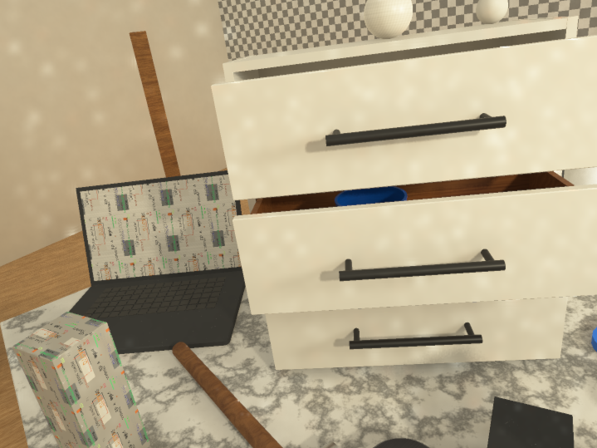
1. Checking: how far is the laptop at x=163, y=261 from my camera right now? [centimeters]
Approximately 95.2 cm
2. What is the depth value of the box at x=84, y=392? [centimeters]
Approximately 47.6 cm
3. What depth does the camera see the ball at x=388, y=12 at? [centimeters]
Approximately 57.7 cm
